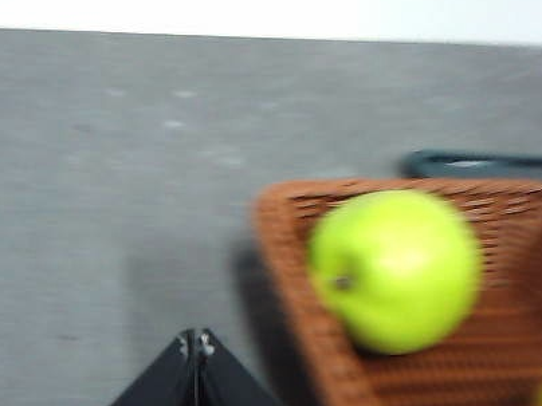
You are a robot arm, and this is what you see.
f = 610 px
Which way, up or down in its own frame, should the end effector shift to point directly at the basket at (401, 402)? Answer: Down.
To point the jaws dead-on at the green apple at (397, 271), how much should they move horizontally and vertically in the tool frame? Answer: Right by 8.1 cm, then down by 3.0 cm.
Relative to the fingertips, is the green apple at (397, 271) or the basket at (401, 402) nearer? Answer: The green apple.
